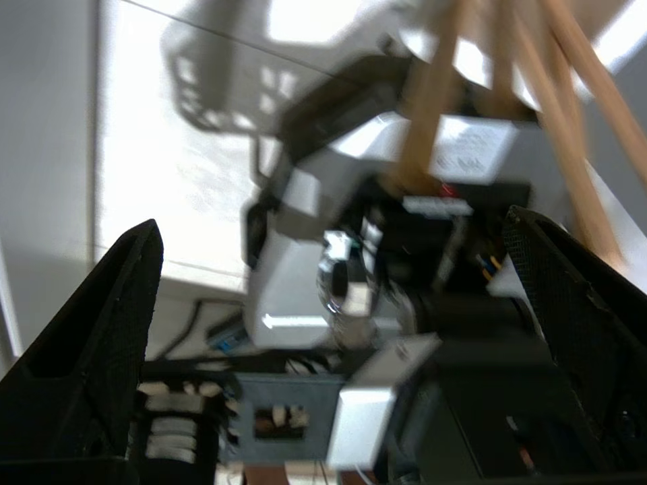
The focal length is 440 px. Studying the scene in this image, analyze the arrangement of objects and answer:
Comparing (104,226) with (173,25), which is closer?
(173,25)

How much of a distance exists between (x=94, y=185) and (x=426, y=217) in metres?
0.67

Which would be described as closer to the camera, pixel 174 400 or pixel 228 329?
pixel 174 400

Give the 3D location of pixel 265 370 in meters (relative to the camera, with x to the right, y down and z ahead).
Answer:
(-0.055, 0.122, 0.407)

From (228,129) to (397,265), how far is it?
402 mm

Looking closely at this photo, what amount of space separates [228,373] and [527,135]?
1.478 ft

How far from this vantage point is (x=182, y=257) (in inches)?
41.60

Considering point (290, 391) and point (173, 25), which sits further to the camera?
point (173, 25)

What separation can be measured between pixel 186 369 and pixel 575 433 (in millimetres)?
360

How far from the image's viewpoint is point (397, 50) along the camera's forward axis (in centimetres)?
72.7

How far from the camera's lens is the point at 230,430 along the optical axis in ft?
1.43

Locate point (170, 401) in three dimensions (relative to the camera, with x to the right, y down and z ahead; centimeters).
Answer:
(-14.2, 14.7, 39.5)

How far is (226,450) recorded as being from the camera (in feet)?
1.46

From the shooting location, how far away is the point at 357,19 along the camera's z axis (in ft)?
2.26

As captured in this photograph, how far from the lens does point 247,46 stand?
0.71 metres

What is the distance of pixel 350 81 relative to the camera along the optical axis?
0.76m

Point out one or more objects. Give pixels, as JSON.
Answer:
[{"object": "chopsticks", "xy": [559, 114]}]

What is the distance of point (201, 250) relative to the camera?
3.425 ft
